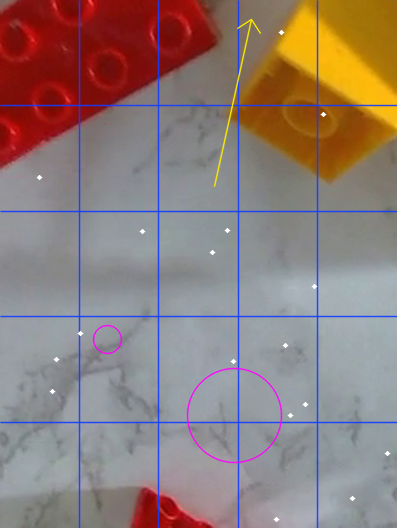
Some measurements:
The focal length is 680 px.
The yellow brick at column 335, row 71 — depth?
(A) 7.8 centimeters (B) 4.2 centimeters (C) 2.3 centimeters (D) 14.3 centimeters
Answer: D
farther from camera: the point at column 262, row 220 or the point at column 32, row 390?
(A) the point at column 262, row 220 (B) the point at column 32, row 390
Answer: B
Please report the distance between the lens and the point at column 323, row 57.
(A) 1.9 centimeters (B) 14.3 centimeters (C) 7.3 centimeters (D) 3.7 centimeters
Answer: B
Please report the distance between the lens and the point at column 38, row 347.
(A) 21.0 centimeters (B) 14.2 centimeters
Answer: A
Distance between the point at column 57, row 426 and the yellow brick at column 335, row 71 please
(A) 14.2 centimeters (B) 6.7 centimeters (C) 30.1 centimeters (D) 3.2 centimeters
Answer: A
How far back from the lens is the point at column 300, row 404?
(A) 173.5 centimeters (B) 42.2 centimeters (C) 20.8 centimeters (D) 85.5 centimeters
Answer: C
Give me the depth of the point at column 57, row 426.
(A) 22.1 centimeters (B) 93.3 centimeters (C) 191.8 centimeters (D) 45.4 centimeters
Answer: A
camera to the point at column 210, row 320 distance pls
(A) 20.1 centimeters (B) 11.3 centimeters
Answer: A
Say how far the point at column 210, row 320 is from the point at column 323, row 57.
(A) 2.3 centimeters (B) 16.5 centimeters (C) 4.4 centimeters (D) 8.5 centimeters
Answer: D
